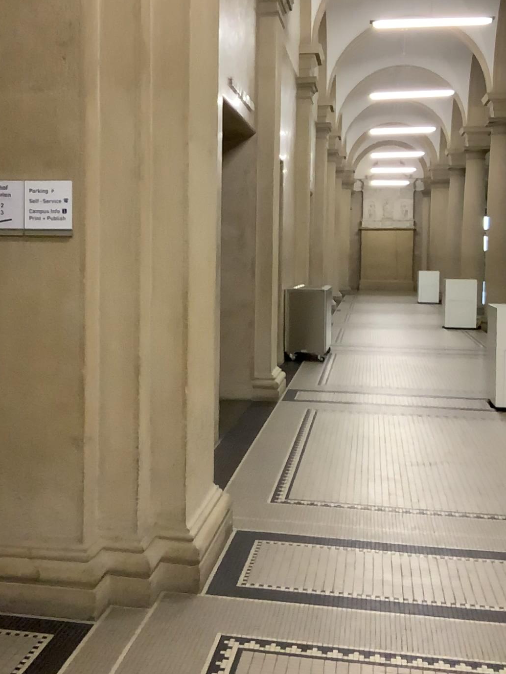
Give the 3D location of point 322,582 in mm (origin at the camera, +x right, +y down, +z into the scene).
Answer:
(314, 1116, 3687)

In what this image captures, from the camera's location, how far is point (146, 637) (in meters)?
3.14

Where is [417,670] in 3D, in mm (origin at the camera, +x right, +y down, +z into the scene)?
(594, 1203, 2964)

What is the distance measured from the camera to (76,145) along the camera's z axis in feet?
10.5

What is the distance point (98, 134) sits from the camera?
128 inches

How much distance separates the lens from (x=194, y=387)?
3.62 m

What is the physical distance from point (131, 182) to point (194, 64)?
0.61 metres

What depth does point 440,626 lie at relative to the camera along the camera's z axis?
330 centimetres

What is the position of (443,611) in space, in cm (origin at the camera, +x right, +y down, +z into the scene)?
(80, 115, 343)

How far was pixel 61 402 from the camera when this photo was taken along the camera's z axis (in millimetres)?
3324

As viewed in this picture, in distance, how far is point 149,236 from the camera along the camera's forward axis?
3.46m

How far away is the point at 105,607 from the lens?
3.33 metres

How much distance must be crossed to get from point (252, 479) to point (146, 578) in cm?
158

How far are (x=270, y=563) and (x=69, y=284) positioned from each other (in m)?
1.67

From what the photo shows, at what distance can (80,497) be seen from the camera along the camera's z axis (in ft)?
11.1
